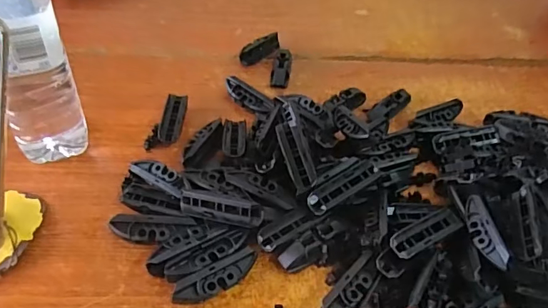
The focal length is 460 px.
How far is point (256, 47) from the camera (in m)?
0.567
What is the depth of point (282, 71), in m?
0.547
